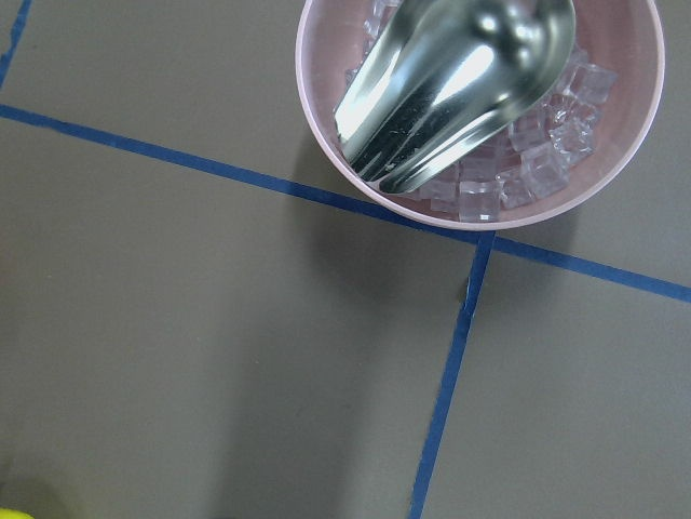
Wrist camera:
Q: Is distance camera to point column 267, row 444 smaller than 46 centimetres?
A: Yes
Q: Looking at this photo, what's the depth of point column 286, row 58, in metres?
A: About 0.387 metres
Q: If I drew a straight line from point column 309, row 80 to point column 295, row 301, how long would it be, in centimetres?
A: About 15.3 centimetres
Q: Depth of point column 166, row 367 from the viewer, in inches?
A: About 14.3 inches
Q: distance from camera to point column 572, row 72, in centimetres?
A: About 31.5 centimetres
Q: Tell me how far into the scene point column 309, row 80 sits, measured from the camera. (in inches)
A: About 11.6 inches
